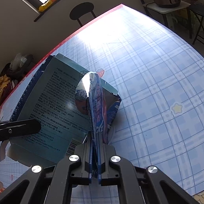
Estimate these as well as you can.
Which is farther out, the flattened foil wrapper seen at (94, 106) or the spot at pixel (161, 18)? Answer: The spot at pixel (161, 18)
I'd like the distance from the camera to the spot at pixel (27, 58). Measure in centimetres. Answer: 103.2 cm
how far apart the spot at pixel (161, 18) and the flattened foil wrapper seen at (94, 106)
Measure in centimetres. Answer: 125.9 cm
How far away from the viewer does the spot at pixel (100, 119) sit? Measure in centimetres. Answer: 10.8 cm
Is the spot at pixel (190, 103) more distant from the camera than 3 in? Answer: Yes
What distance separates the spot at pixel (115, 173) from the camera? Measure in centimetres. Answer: 6.7 cm
